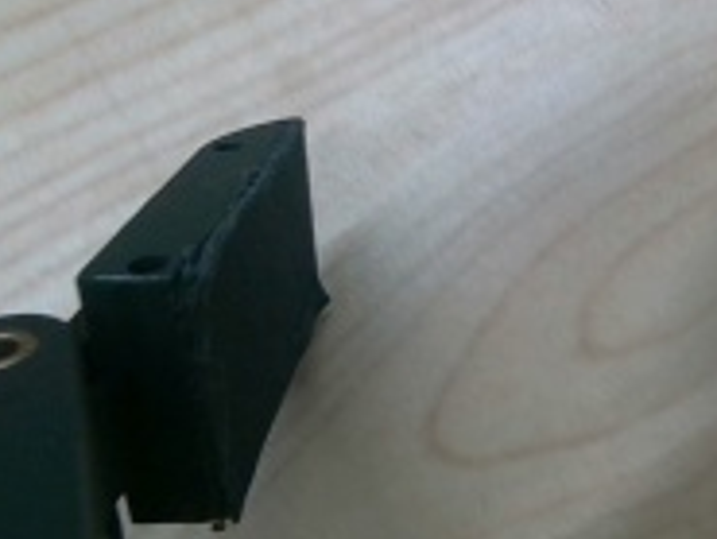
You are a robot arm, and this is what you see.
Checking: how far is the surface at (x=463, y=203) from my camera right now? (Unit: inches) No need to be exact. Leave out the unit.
4
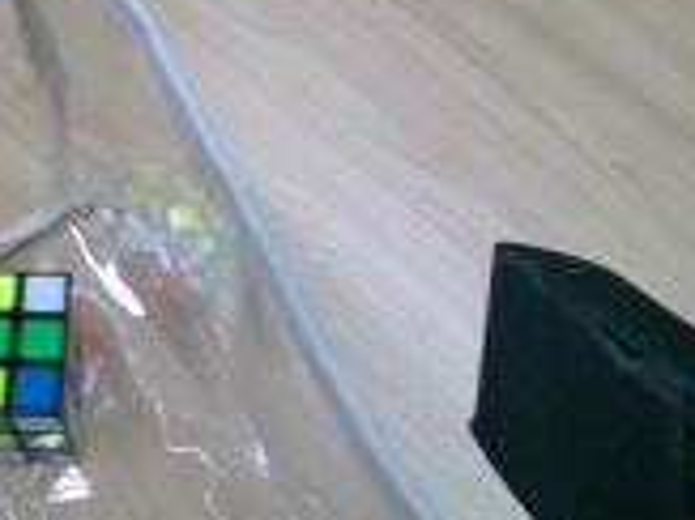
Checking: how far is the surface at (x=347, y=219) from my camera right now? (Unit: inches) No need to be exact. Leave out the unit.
16
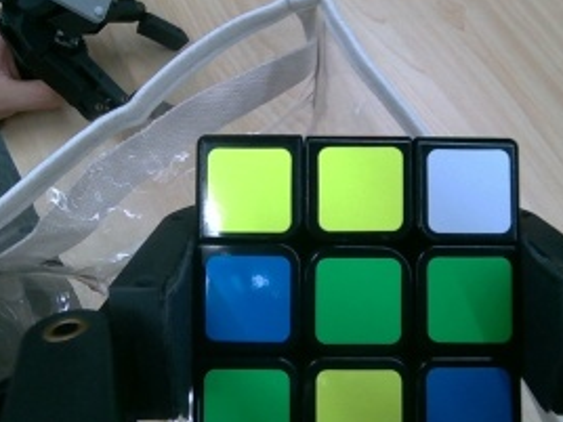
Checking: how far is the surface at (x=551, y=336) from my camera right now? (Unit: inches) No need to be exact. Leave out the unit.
3
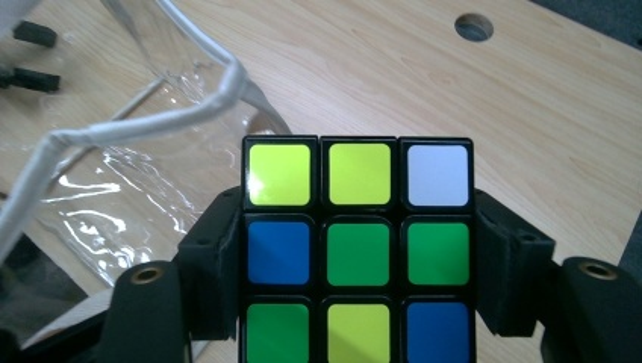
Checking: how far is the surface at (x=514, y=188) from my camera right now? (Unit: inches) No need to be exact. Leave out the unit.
13
